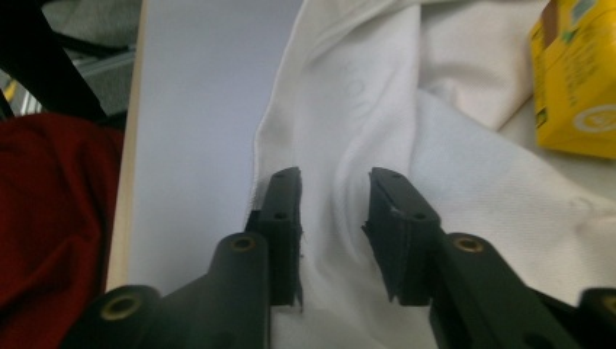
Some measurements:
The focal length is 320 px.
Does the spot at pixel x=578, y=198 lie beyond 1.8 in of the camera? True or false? true
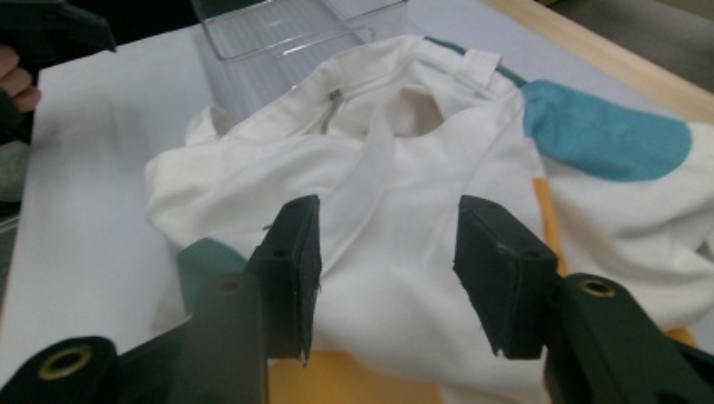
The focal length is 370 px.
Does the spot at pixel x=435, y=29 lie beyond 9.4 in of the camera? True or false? true
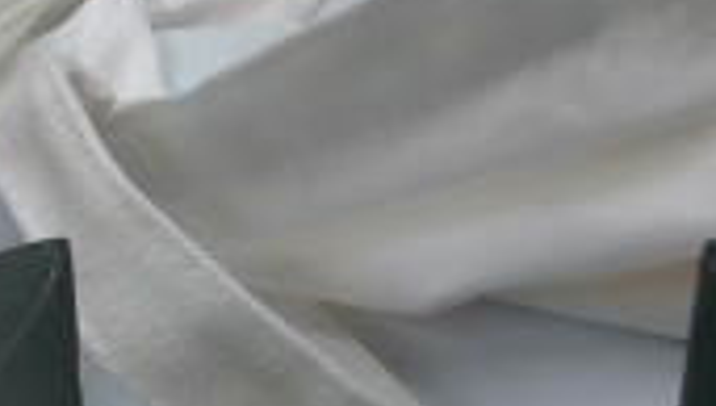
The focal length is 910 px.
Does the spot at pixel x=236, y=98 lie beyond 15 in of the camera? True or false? false
